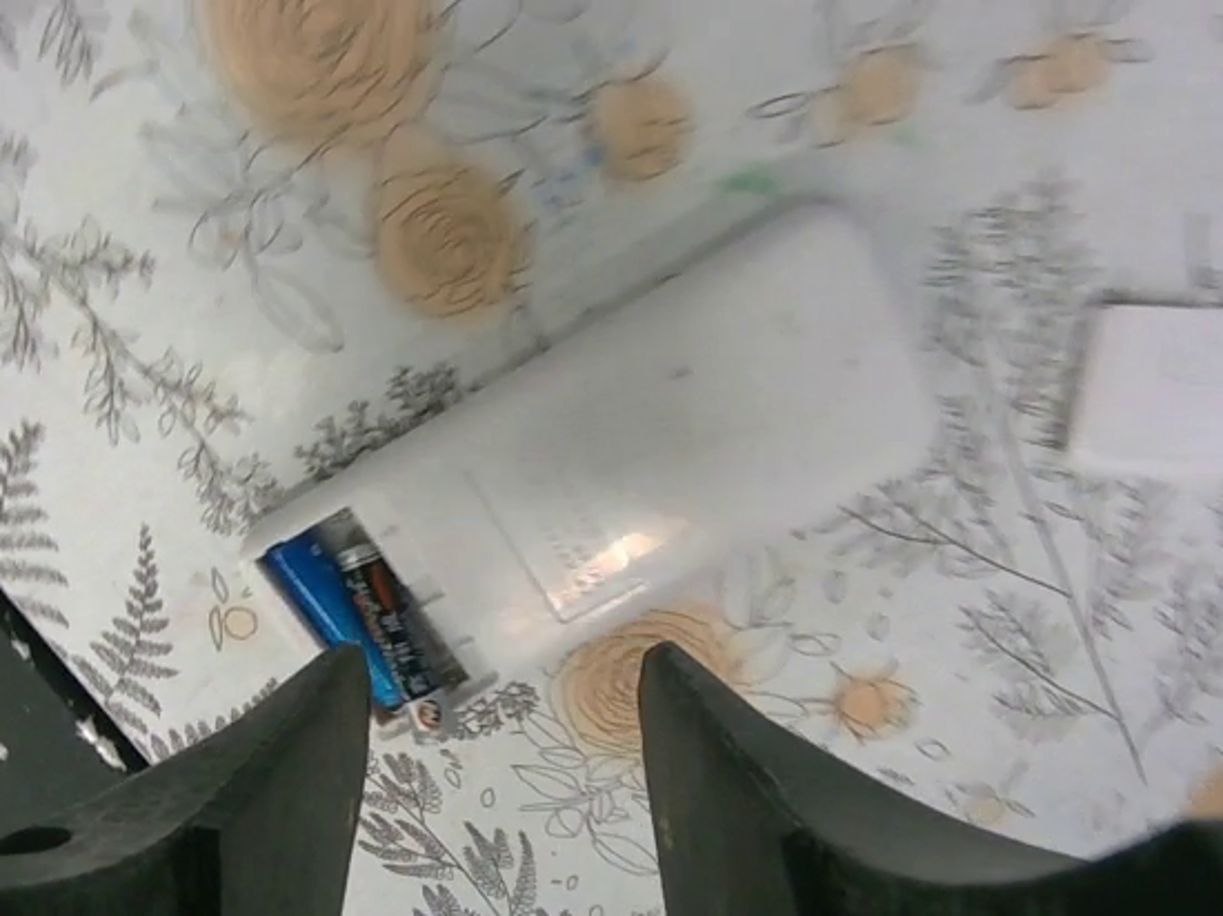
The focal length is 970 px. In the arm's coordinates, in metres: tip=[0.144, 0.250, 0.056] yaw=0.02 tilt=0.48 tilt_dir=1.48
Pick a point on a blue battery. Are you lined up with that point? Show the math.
Blue battery: pixel (305, 572)
Spot straight below the gripper: (492, 561)
Error right in the image ≈ -0.036 m
Error up in the image ≈ -0.002 m
Image right, in the arm's axes = (cos(yaw), sin(yaw)) = (cos(0.02), sin(0.02)) = (1.000, 0.020)
Image up, in the arm's axes = (-sin(yaw), cos(yaw)) = (-0.020, 1.000)
Move = error right * image right + error up * image up = -0.036 * (1.000, 0.020) + (-0.002) * (-0.020, 1.000) = (-0.036, -0.003) m
New position = tip + move = (0.144, 0.250) + (-0.036, -0.003) = (0.108, 0.247) m
Distance to move = sqrt((-0.036)^2 + (-0.003)^2) = 0.036 m
Lined up (within 0.02 m)? 0.036 >= 0.02, so no
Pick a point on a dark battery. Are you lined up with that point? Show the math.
Dark battery: pixel (376, 590)
Spot straight below the gripper: (492, 561)
Error right in the image ≈ -0.023 m
Error up in the image ≈ -0.007 m
Image right, in the arm's axes = (cos(yaw), sin(yaw)) = (cos(0.02), sin(0.02)) = (1.000, 0.020)
Image up, in the arm's axes = (-sin(yaw), cos(yaw)) = (-0.020, 1.000)
Move = error right * image right + error up * image up = -0.023 * (1.000, 0.020) + (-0.007) * (-0.020, 1.000) = (-0.023, -0.007) m
New position = tip + move = (0.144, 0.250) + (-0.023, -0.007) = (0.121, 0.243) m
Distance to move = sqrt((-0.023)^2 + (-0.007)^2) = 0.024 m
Lined up (within 0.02 m)? 0.024 >= 0.02, so no
